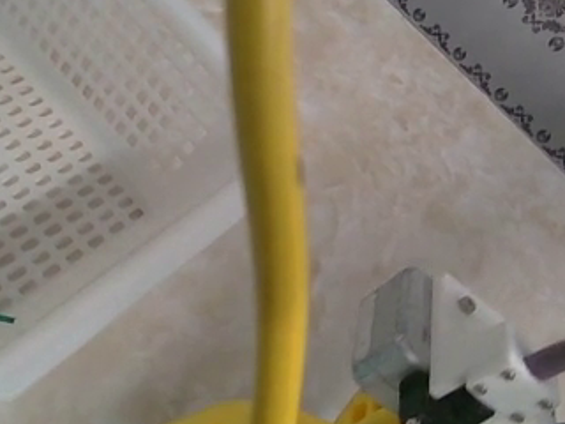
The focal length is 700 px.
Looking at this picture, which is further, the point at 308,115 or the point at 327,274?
the point at 308,115

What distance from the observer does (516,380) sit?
0.188 m

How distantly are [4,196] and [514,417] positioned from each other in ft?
0.954

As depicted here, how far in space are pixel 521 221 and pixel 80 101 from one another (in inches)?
14.28

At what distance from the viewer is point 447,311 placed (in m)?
0.207

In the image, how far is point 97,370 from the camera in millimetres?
362

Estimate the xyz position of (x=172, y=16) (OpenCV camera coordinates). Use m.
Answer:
(-0.060, -0.106, 0.369)

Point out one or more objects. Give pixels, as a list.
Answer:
- yellow cable (271, 108)

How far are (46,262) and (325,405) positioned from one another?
179 millimetres

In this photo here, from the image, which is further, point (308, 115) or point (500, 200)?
point (500, 200)

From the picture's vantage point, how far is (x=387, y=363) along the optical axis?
20.6cm

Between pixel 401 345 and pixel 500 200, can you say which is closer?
pixel 401 345

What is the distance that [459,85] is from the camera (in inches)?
25.02

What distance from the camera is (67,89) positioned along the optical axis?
0.423 metres

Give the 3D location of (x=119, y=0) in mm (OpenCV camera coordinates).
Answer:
(-92, -119, 382)

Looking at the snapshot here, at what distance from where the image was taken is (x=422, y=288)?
0.718ft

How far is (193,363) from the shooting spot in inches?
15.27

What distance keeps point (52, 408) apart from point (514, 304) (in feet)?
1.112
